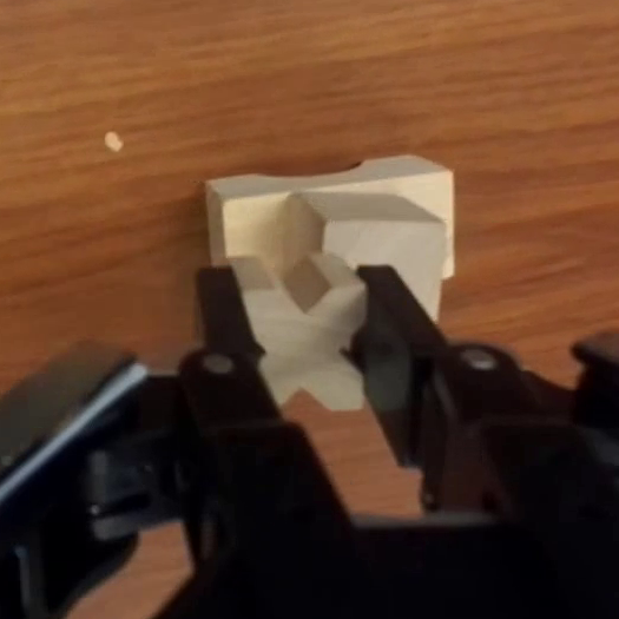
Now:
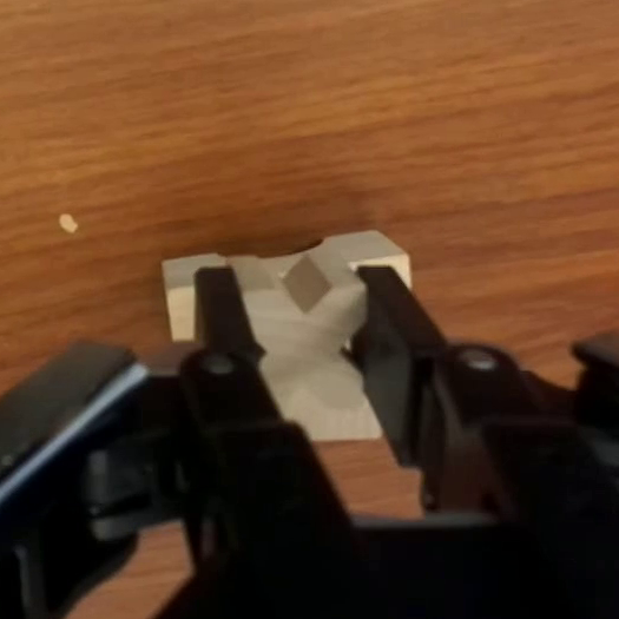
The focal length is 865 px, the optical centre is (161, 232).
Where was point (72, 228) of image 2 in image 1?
[117, 146]
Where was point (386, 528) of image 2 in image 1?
on the gripper
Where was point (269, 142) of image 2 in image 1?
[312, 65]
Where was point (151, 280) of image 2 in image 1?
[193, 200]
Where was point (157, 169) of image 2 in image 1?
[203, 89]
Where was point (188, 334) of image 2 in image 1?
[242, 243]
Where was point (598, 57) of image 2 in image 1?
out of view
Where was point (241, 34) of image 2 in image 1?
out of view
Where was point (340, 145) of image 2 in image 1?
[379, 70]
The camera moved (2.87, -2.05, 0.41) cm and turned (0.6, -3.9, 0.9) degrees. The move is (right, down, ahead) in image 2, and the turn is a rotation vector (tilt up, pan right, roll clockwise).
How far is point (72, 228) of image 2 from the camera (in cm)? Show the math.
Match in image 1: (117, 146)
Lens distortion: small
Corrected for the turn = (117, 146) rotated by (-0.6, 3.9, -0.9) degrees = (175, 155)
Disparity in x = 175 - 72 = 103 px
Pixels from centre = 175 - 161 = 14 px
Depth = (focal length · move right - pixels from centre · move ahead) / disparity = (865 · 2.87 - 14 · 0.41) / 103 = (2482.55 - 5.74) / 103 = 2476.81 / 103 = 24.0 cm
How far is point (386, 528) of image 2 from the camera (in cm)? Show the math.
Match in image 1: it moves with the camera, so can't triangulate
Estimated depth ≈ 9.7 cm
